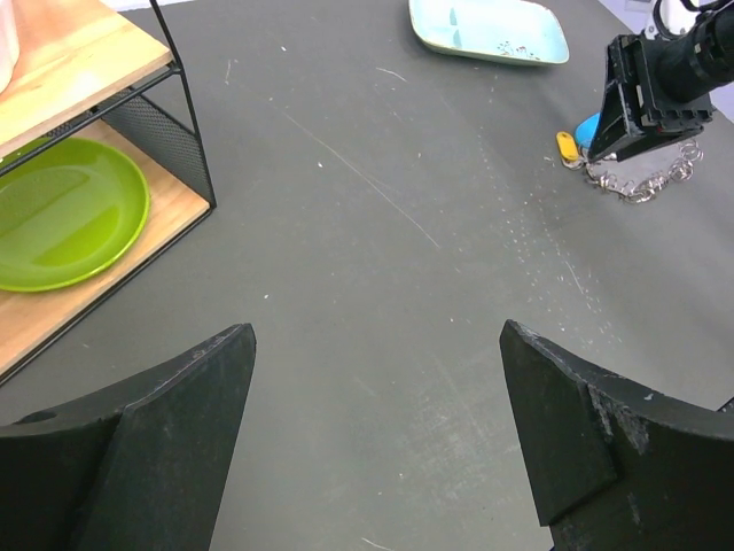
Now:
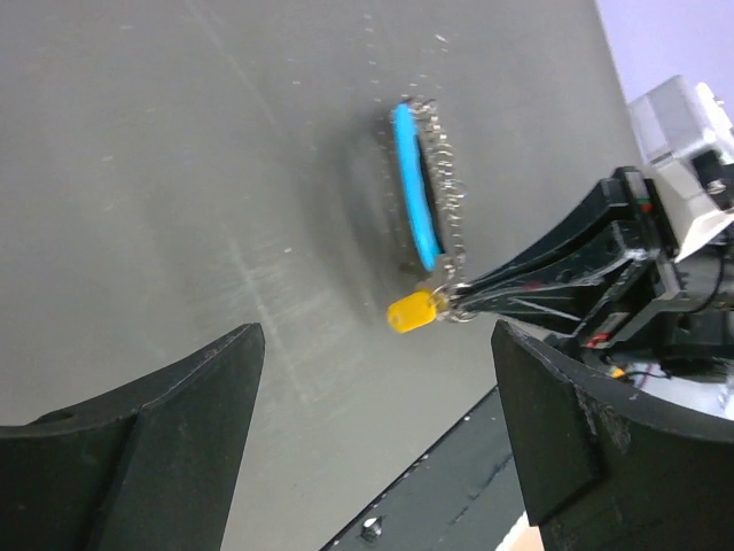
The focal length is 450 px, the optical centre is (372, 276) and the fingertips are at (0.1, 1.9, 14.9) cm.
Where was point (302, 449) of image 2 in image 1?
[485, 476]
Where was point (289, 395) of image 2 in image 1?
[467, 429]
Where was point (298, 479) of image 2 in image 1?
[485, 502]
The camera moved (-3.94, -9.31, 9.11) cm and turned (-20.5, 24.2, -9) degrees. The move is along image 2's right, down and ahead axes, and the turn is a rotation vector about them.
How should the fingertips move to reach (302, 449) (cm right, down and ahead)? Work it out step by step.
In image 1: (485, 476)
Lens distortion: small
Without the rotation = (485, 476) rotated by (20.5, -24.2, 9) degrees = (271, 301)
Parallax in y = 301 - 449 = -148 px
Pixels from centre = 301 - 276 = 25 px
Depth = (focal length * move down - pixels from centre * move ahead) / parallax = (450 * (-9.31) - 25 * 9.11) / (-148) = (-4189.5 - 227.75) / (-148) = -4417.25 / (-148) = 29.8 cm
Right of the camera = (x - centre x) * depth / focal length = (302 - 372) * 29.8 / 450 = -4.6 cm
Down from the camera = (y - centre y) * depth / focal length = (449 - 276) * 29.8 / 450 = 11.5 cm
From the fingertips = (right, down, depth) - fingertips = (-4.6, 11.5, 29.8) - (0.1, 1.9, 14.9) = (-4.7, 9.6, 14.9) cm
If I closed now, would that point be between the fingertips? no
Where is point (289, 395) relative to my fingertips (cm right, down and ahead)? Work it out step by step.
In image 1: (467, 429)
Lens distortion: small
Without the rotation = (467, 429) rotated by (20.5, -24.2, 9) degrees = (261, 259)
Parallax in y = 259 - 395 = -136 px
Pixels from centre = 259 - 276 = -17 px
Depth = (focal length * move down - pixels from centre * move ahead) / parallax = (450 * (-9.31) - (-17) * 9.11) / (-136) = (-4189.5 - (-154.87)) / (-136) = -4034.63 / (-136) = 29.7 cm
Right of the camera = (x - centre x) * depth / focal length = (289 - 372) * 29.7 / 450 = -5.5 cm
Down from the camera = (y - centre y) * depth / focal length = (395 - 276) * 29.7 / 450 = 7.9 cm
From the fingertips = (right, down, depth) - fingertips = (-5.5, 7.9, 29.7) - (0.1, 1.9, 14.9) = (-5.6, 6.0, 14.8) cm
If I closed now, would that point be between the fingertips? no
